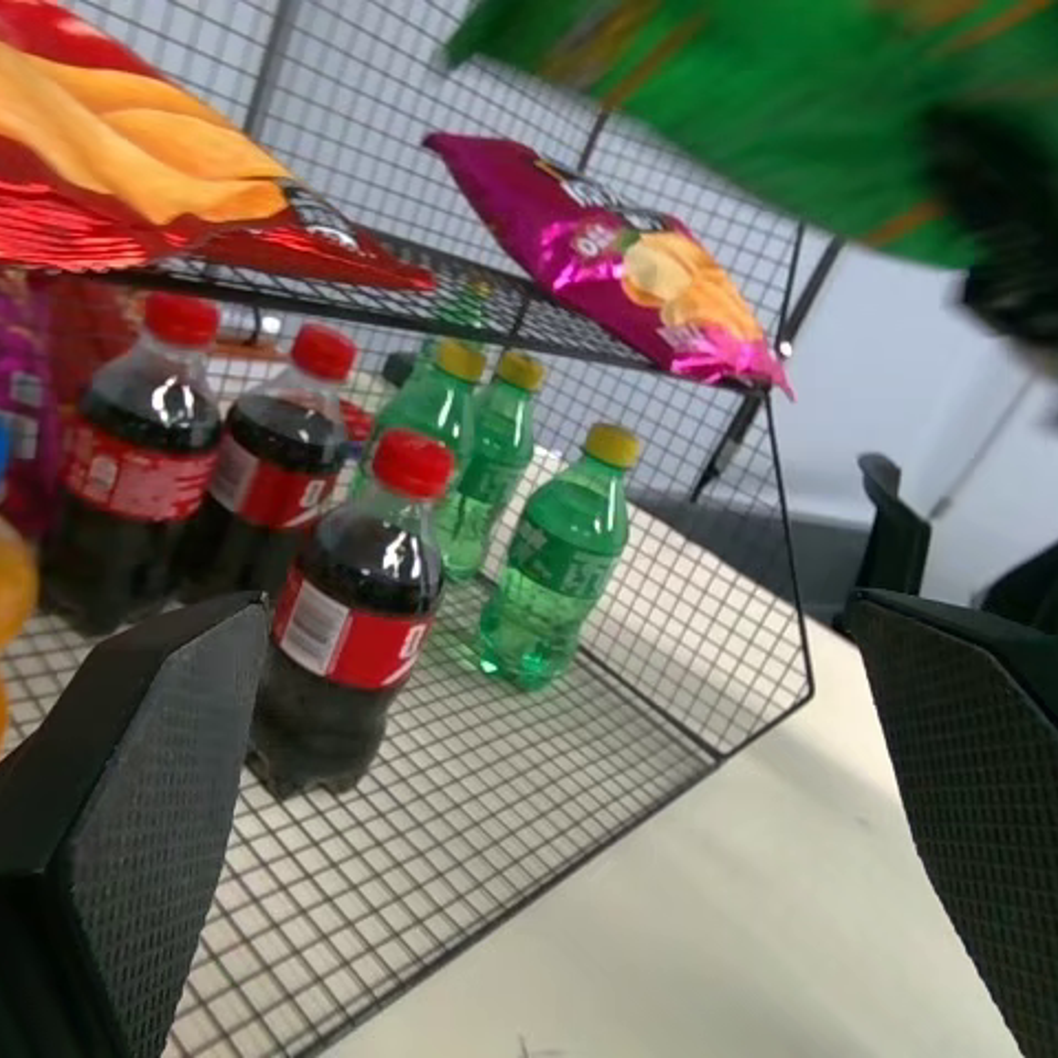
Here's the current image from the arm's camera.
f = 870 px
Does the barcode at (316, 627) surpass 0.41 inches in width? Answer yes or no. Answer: Yes
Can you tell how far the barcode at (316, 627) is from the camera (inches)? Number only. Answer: 12.6
